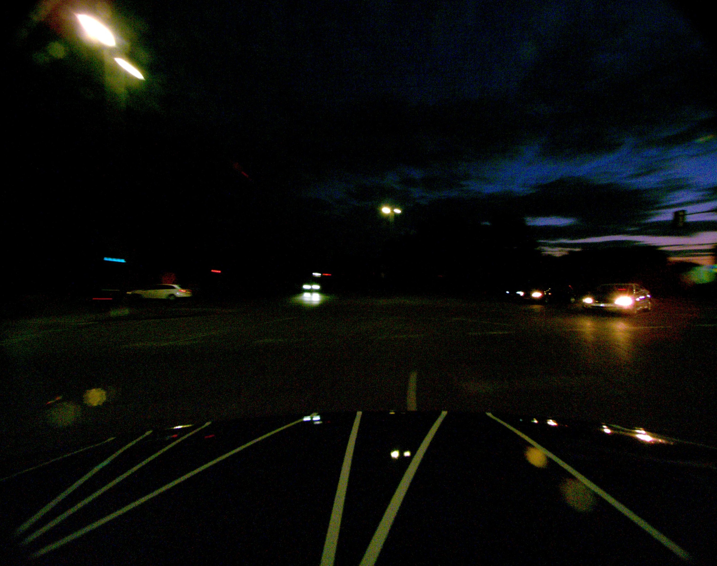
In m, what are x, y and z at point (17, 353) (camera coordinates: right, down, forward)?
(-8.07, 1.60, 5.94)

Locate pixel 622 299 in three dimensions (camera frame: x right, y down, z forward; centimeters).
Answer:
(1230, 67, 1179)

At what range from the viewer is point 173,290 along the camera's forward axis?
20.1 meters

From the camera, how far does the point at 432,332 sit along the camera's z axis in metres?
8.36

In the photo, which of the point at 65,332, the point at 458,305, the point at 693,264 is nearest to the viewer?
the point at 65,332

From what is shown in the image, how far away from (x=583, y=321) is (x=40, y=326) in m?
21.1

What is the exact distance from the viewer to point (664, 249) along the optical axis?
138 feet

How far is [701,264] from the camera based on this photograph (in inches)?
1699

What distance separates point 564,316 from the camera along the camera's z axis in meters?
12.0

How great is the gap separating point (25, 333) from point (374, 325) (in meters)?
11.7

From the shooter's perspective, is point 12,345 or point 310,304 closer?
point 12,345

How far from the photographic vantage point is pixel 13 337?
7719 millimetres

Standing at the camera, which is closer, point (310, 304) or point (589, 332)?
point (589, 332)

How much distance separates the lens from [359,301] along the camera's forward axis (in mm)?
21291

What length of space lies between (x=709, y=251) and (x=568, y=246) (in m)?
21.1

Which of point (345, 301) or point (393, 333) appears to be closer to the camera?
point (393, 333)

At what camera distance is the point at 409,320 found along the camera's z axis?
1107 cm

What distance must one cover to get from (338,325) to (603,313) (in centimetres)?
1363

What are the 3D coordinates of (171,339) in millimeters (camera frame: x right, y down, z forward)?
(-5611, 1587, 7492)

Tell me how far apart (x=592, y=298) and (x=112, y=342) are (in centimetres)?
1942

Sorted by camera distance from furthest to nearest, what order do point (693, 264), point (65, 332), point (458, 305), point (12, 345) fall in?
point (693, 264), point (458, 305), point (65, 332), point (12, 345)

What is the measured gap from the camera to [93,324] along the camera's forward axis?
31.8ft

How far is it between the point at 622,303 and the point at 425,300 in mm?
12207
